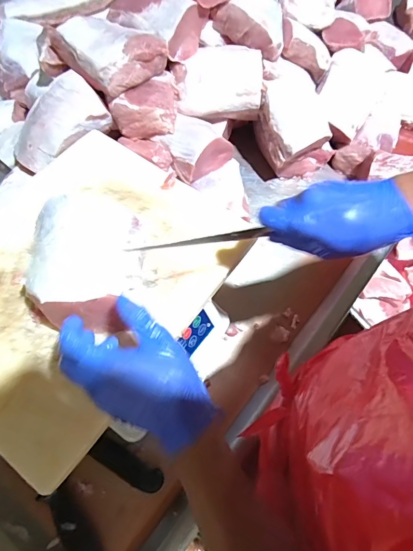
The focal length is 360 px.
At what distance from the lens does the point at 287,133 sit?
665 millimetres

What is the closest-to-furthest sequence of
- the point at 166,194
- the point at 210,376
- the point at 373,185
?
the point at 373,185
the point at 166,194
the point at 210,376

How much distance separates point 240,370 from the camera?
1.938 feet

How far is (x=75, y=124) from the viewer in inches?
24.06

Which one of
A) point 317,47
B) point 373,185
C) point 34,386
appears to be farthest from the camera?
point 317,47

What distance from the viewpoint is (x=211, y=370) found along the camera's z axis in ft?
1.914

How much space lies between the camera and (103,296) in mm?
378

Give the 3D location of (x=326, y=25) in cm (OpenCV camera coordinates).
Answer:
(25.6, -53.2, 77.1)

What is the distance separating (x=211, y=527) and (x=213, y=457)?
50 mm

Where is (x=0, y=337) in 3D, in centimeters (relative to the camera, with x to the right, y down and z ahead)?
(-23.4, 7.0, 41.1)

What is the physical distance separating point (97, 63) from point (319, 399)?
0.605 meters

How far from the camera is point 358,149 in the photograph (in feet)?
2.428

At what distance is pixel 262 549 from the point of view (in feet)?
0.930

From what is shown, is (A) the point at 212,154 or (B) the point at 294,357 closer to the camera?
(B) the point at 294,357

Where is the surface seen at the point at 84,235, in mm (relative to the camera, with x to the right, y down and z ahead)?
(-134, -44, 398)

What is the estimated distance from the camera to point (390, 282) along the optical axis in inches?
45.51

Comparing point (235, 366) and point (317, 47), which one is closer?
point (235, 366)

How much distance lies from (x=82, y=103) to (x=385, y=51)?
75.7 centimetres

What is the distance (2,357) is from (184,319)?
20.4 centimetres

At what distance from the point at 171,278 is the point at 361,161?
524 millimetres

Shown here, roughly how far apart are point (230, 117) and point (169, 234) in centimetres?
35.1

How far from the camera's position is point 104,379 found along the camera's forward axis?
29.9 cm

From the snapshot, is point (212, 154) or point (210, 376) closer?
point (210, 376)
